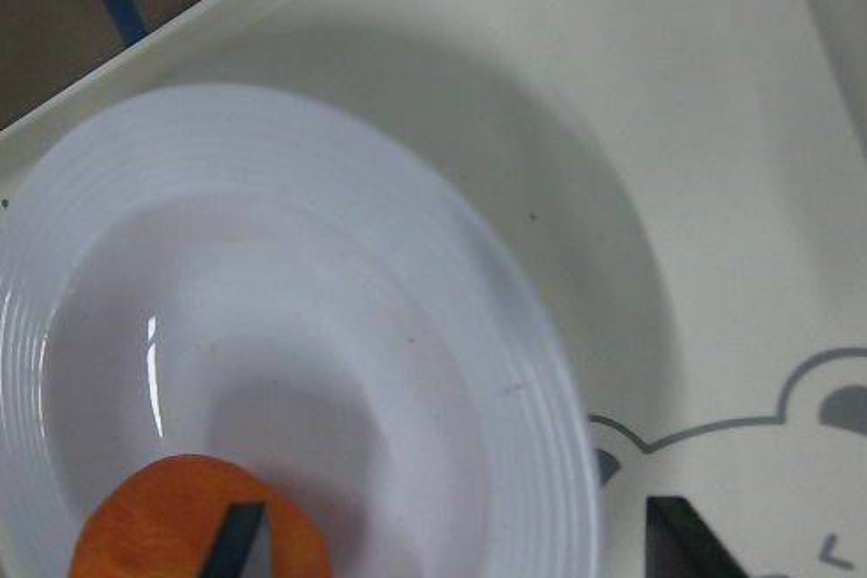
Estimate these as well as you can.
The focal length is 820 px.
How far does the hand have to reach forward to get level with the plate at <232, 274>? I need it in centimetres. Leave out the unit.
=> 11.0
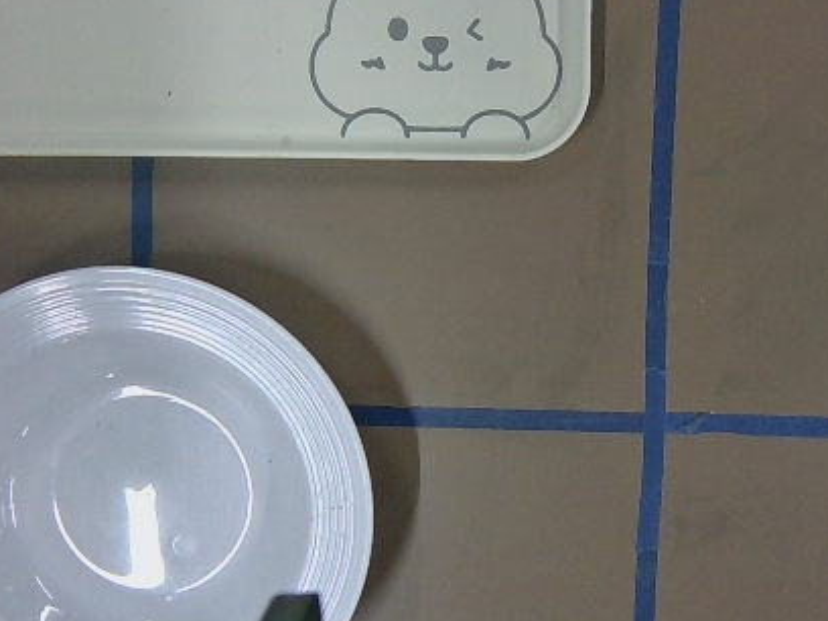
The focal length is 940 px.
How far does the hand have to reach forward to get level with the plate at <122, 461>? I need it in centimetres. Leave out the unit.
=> 28.0
